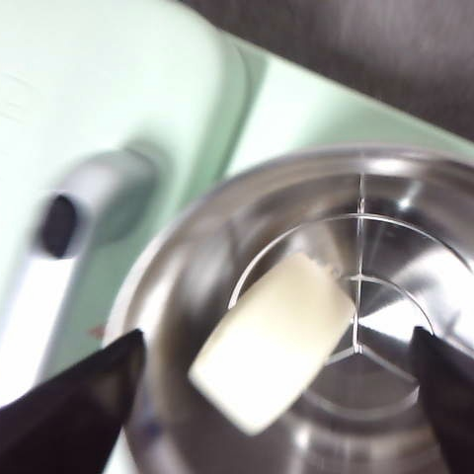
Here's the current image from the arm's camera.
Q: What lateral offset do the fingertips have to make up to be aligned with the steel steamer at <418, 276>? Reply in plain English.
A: Should be 5.1 cm right.
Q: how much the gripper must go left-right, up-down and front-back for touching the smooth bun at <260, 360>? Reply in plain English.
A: Shift 0.7 cm left, 1.9 cm down and 1.8 cm forward.
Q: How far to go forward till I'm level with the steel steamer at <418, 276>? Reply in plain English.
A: 4.3 cm.
